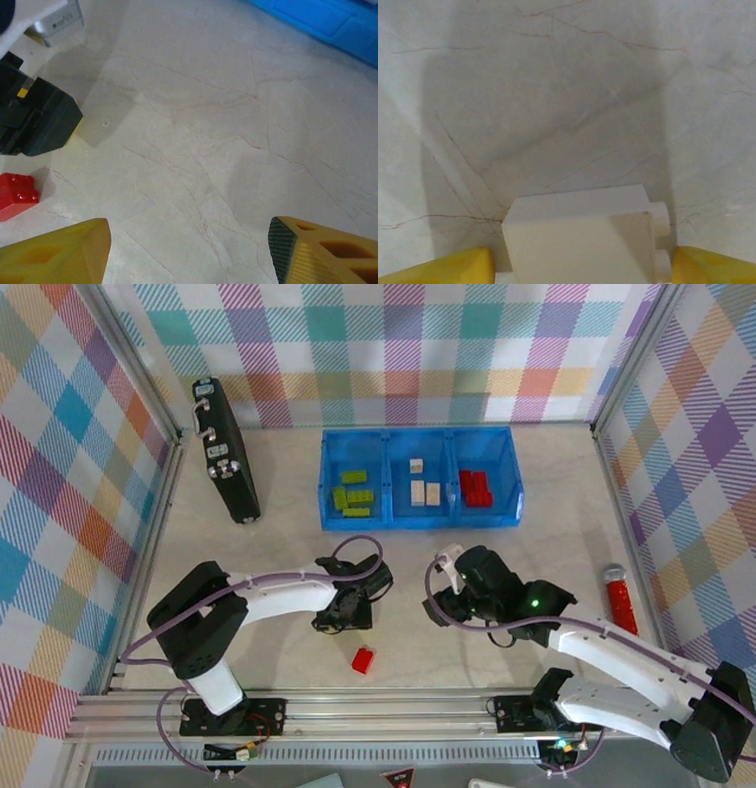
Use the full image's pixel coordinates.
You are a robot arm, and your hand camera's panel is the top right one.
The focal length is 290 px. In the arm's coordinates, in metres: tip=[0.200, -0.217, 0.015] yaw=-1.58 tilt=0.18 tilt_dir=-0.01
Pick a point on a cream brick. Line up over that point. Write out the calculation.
Cream brick: at (577, 248)
Where the gripper would land: (582, 262)
Offset right in the picture: about -0.001 m
Offset up in the picture: about 0.016 m
Picture right, in the arm's axes = (cos(yaw), sin(yaw)) = (cos(-1.58), sin(-1.58)) = (-0.009, -1.000)
Picture up, in the arm's axes = (-sin(yaw), cos(yaw)) = (1.000, -0.009)
Move = offset right * picture right + offset up * picture up = -0.001 * (-0.009, -1.000) + 0.016 * (1.000, -0.009) = (0.016, 0.001) m
New position = tip + move = (0.200, -0.217) + (0.016, 0.001) = (0.216, -0.216) m
Distance to move = sqrt(0.016^2 + 0.001^2) = 0.016 m
Lined up before the move (within 0.02 m)? 0.016 < 0.02, so yes
